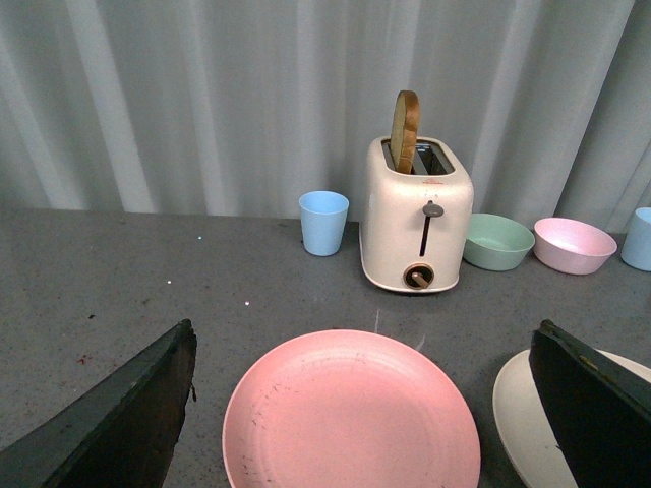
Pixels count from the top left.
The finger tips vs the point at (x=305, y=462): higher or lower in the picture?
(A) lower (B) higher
B
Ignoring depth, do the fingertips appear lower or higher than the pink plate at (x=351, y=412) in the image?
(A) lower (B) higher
B
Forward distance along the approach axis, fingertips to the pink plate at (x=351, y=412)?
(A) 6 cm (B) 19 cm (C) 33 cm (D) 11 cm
B
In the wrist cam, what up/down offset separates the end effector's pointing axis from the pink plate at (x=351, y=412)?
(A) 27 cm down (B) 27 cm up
A
